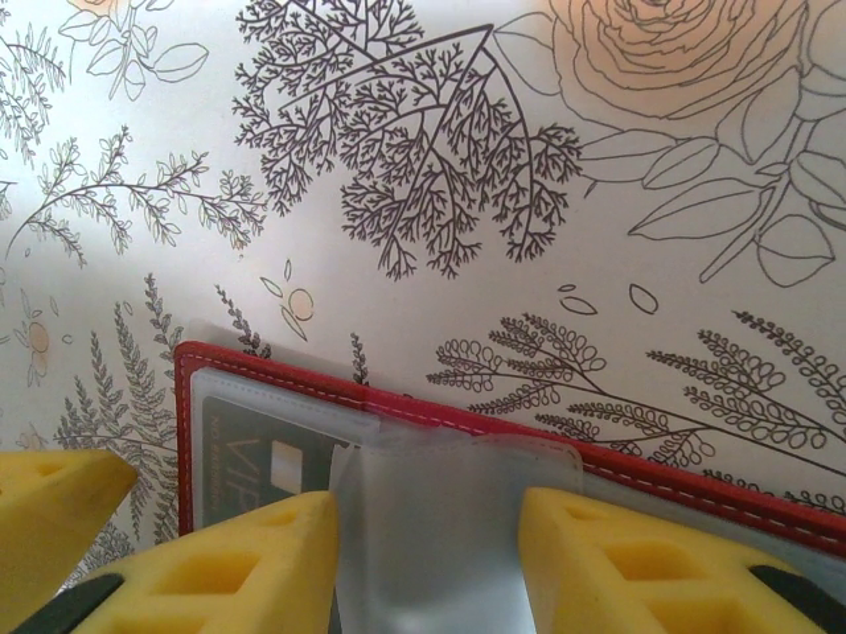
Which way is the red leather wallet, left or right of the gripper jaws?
right
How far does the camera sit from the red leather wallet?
7.4 centimetres
